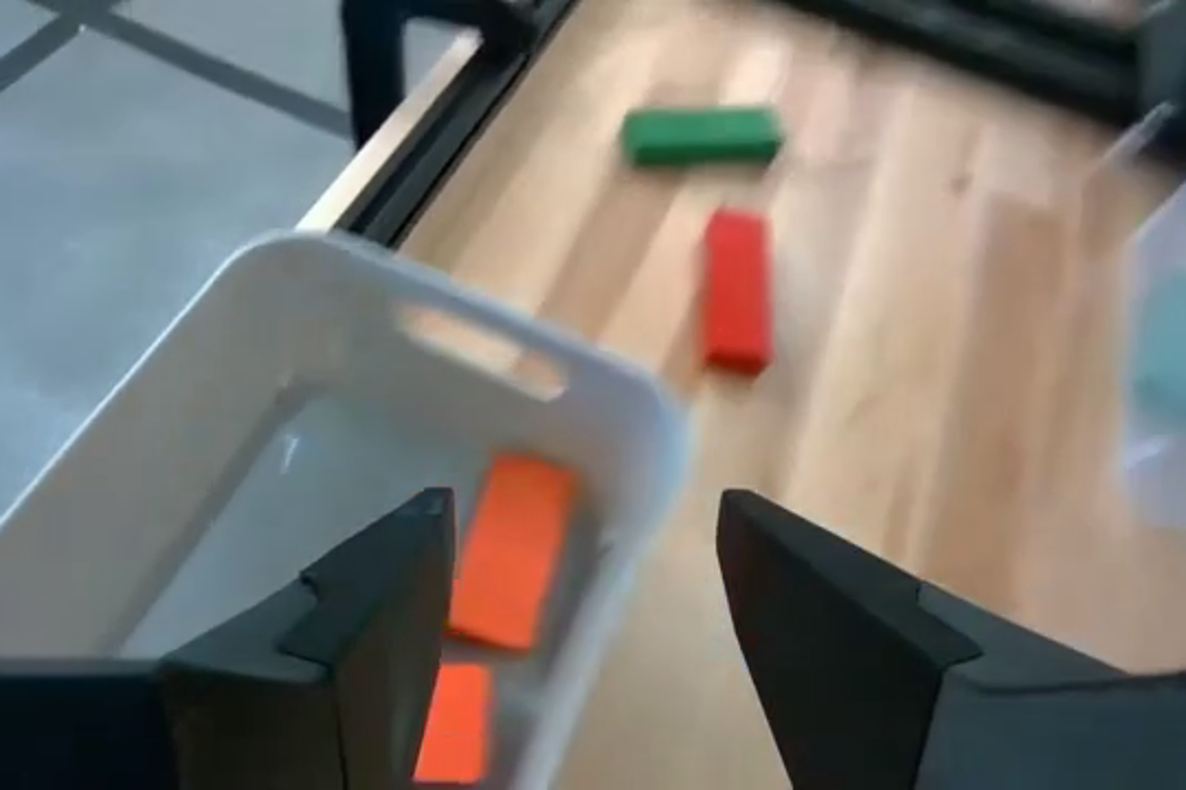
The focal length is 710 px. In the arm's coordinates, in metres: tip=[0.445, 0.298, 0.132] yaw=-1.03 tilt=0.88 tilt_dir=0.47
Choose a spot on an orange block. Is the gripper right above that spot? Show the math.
Orange block: at (526, 497)
Spot straight below the gripper: (534, 675)
Error right in the image ≈ -0.005 m
Error up in the image ≈ 0.054 m
Image right, in the arm's axes = (cos(yaw), sin(yaw)) = (cos(-1.03), sin(-1.03)) = (0.515, -0.857)
Image up, in the arm's axes = (-sin(yaw), cos(yaw)) = (0.857, 0.515)
Move = error right · image right + error up · image up = -0.005 · (0.515, -0.857) + 0.054 · (0.857, 0.515) = (0.044, 0.032) m
Target = tip + move = (0.445, 0.298) + (0.044, 0.032) = (0.489, 0.330) m
Distance to move = √(0.044² + 0.032²) = 0.054 m
Lined up (within 0.02 m)? 0.054 ≥ 0.02, so no
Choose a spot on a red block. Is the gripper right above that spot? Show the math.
Red block: at (736, 233)
Spot straight below the gripper: (534, 675)
Error right in the image ≈ 0.087 m
Error up in the image ≈ 0.182 m
Image right, in the arm's axes = (cos(yaw), sin(yaw)) = (cos(-1.03), sin(-1.03)) = (0.515, -0.857)
Image up, in the arm's axes = (-sin(yaw), cos(yaw)) = (0.857, 0.515)
Move = error right · image right + error up · image up = 0.087 · (0.515, -0.857) + 0.182 · (0.857, 0.515) = (0.201, 0.019) m
Target = tip + move = (0.445, 0.298) + (0.201, 0.019) = (0.646, 0.317) m
Distance to move = √(0.201² + 0.019²) = 0.202 m
Lined up (within 0.02 m)? 0.202 ≥ 0.02, so no
